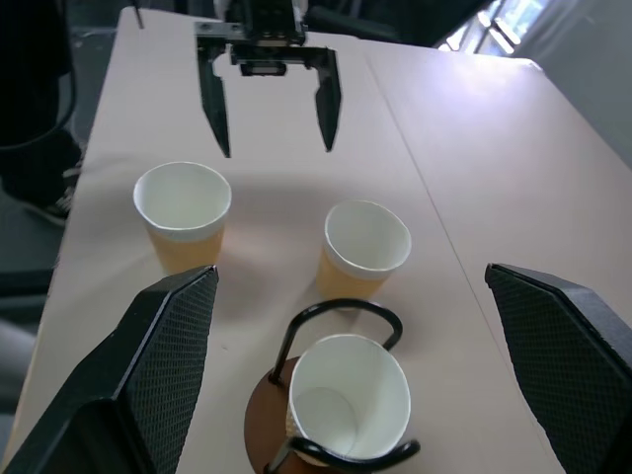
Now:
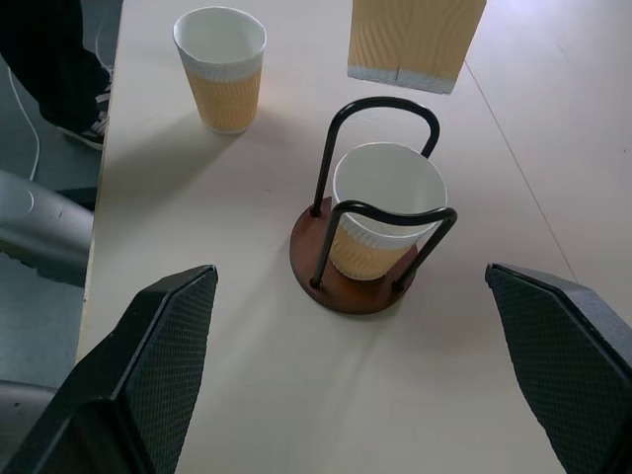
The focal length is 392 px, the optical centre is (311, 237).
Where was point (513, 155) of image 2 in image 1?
[474, 301]
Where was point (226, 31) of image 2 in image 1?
[193, 184]
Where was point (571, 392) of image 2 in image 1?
on the gripper
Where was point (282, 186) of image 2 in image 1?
[242, 341]
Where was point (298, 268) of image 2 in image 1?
[252, 449]
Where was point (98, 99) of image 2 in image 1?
[66, 174]
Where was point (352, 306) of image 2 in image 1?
out of view
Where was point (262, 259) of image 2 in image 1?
[213, 433]
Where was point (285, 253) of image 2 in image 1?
[240, 424]
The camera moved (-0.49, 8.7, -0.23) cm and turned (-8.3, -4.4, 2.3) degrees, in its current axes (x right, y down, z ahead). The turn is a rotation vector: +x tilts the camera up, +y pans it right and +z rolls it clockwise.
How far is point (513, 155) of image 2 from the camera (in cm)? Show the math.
Same point in image 1: (474, 301)
Lens distortion: small
With the camera's turn undone = (474, 301) rotated by (8.3, 4.4, -2.3) degrees = (510, 238)
Shift in y = 238 - 155 = 83 px
Pixels from centre = 238 - 237 = 1 px
Depth = (focal length * move down - pixels from centre * move ahead) / shift = (392 * 8.7 - 1 * (-0.23)) / 83 = (3410.4 - (-0.23)) / 83 = 3410.63 / 83 = 41.1 cm
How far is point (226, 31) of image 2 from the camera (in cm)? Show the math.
Same point in image 1: (193, 184)
Lens distortion: small
With the camera's turn undone = (193, 184) rotated by (8.3, 4.4, -2.3) degrees = (219, 131)
Shift in y = 131 - 31 = 100 px
Pixels from centre = 131 - 237 = -106 px
Depth = (focal length * move down - pixels from centre * move ahead) / shift = (392 * 8.7 - (-106) * (-0.23)) / 100 = (3410.4 - 24.38) / 100 = 3386.02 / 100 = 33.9 cm
